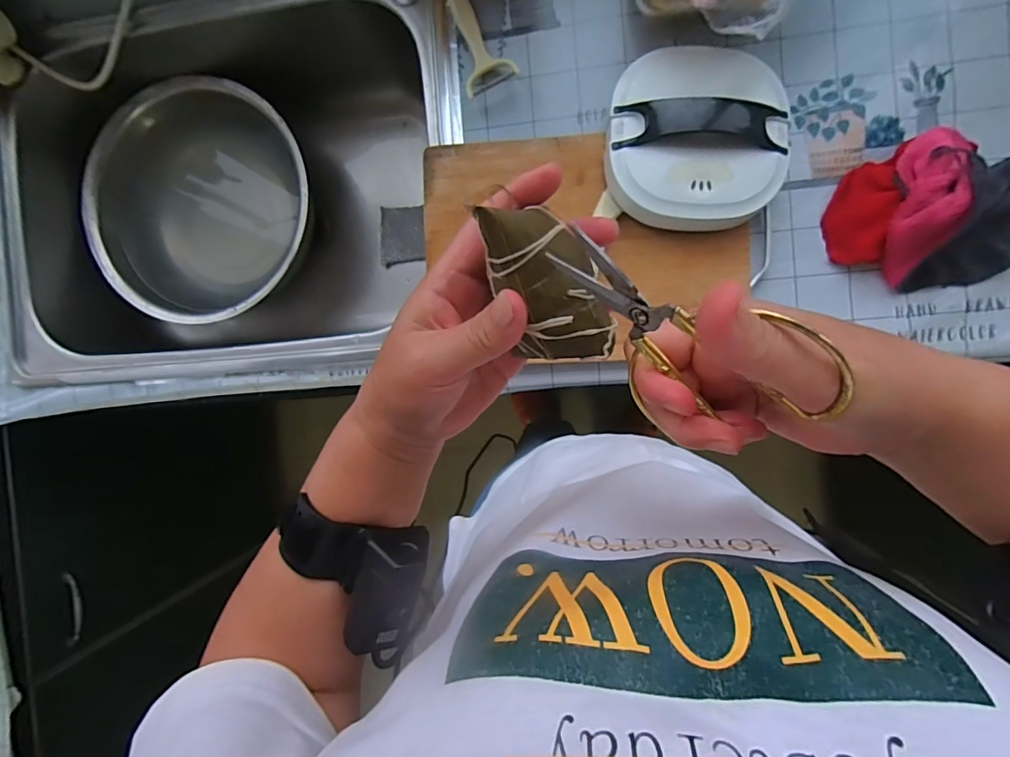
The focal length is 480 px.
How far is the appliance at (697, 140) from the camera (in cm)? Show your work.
Edges: (697, 45), (697, 233)
Real size ≈ 18.7 cm
Size in pixels = 233 − 45 = 188 px
Distance from the camera = focal length × real size / size in pixels = 480 × 18.7 / 188 = 47.7 cm
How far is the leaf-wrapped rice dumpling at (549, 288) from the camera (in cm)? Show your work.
Edges: (523, 208), (572, 359)
Real size ≈ 7.4 cm
Size in pixels = √((572 − 523)² + (359 − 208)²) = 159 px
Distance from the camera = focal length × real size / size in pixels = 480 × 7.4 / 159 = 22.3 cm
